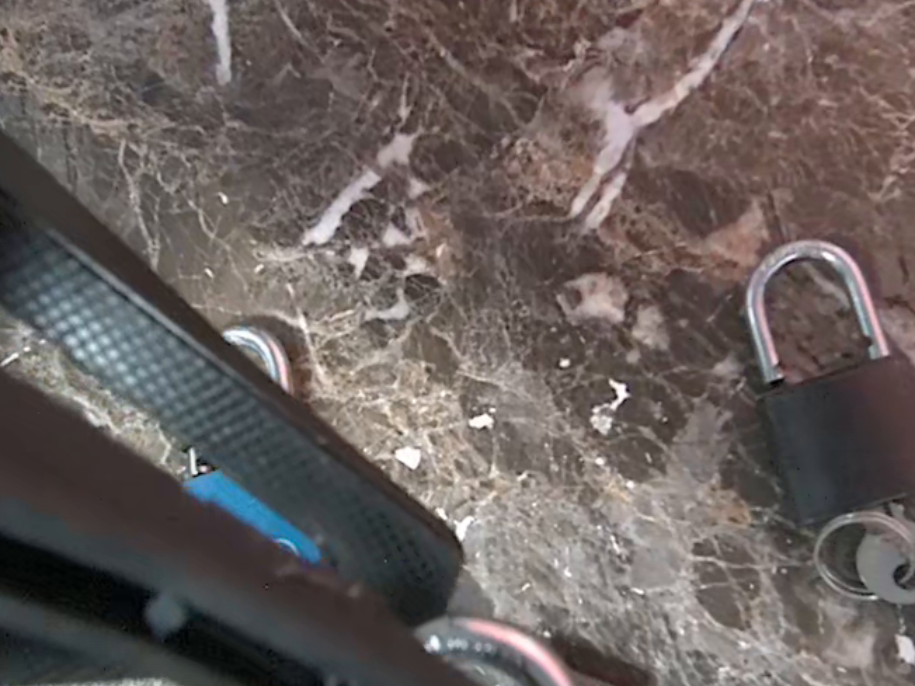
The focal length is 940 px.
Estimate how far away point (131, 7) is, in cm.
28.3
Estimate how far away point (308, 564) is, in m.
0.074
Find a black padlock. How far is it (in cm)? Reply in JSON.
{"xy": [855, 441], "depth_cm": 19.9}
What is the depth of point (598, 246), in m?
0.234
